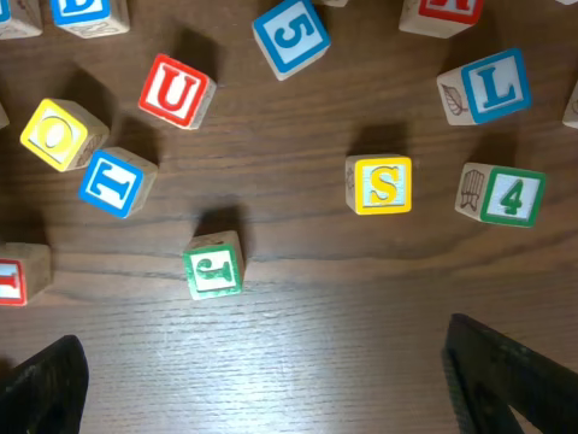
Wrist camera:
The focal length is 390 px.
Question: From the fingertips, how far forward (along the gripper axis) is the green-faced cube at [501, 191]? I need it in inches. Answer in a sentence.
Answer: Projected onto the approach axis, the distance from the fingertips to the green-faced cube at [501, 191] comes to 4.8 in.

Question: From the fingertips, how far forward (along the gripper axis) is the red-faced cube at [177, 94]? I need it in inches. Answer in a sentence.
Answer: Projected onto the approach axis, the distance from the fingertips to the red-faced cube at [177, 94] comes to 5.5 in.

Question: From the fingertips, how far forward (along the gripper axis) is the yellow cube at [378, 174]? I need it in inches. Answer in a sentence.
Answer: Projected onto the approach axis, the distance from the fingertips to the yellow cube at [378, 174] comes to 5.0 in.

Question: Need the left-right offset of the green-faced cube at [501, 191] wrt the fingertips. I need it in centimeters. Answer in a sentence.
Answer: The lateral shift required before the jaws line up with the green-faced cube at [501, 191] is 13.2 cm to the right.

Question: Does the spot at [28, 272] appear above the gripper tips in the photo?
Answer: Yep.

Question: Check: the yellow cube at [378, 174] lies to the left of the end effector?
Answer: Nope.

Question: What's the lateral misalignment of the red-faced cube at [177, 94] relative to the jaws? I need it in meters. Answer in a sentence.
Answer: Lining my fingers up with the red-faced cube at [177, 94] takes a sideways move of 0.040 m to the left.

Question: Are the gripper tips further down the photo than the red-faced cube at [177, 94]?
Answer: Yep.

